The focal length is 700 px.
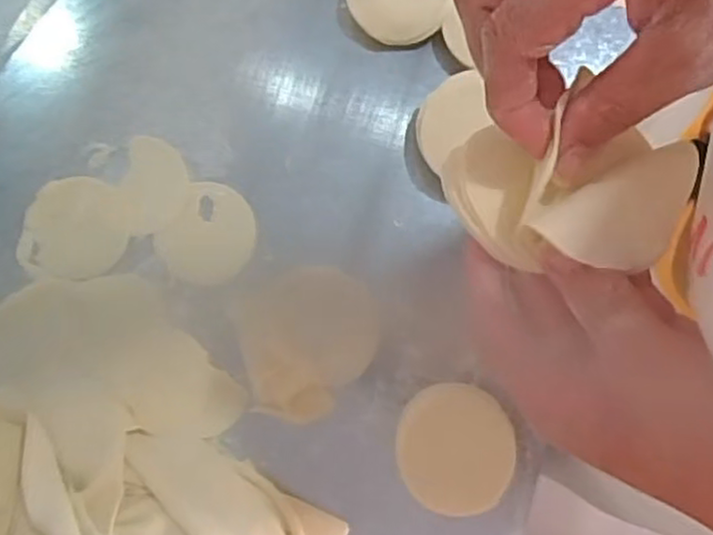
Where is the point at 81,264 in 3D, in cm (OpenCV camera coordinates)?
(-22.6, -0.2, 58.1)

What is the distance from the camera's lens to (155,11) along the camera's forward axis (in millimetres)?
616

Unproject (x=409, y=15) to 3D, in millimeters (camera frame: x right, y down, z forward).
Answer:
(45, -214, 595)

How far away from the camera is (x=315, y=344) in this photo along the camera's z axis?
56.2 cm

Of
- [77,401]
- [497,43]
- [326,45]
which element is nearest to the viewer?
[497,43]

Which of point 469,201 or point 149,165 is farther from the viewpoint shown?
point 149,165

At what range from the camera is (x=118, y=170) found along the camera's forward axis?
1.956ft

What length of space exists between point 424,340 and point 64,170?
337mm

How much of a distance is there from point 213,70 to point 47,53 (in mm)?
146

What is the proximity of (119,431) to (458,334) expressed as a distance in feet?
0.893

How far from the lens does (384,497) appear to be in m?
0.550

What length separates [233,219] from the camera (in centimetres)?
58.4

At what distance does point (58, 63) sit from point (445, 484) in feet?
1.565

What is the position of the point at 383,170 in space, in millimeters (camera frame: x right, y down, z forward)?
(23, -81, 592)

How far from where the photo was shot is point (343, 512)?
0.548 m

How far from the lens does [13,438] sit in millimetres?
539

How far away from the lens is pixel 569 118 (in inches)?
10.48

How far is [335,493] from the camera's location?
1.809ft

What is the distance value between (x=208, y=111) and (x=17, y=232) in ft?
0.619

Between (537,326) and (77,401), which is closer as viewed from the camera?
(537,326)

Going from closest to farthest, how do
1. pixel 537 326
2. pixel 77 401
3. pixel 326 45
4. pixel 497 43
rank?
1. pixel 497 43
2. pixel 537 326
3. pixel 77 401
4. pixel 326 45

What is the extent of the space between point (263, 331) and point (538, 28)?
1.251ft

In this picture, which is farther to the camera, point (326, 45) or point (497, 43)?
point (326, 45)
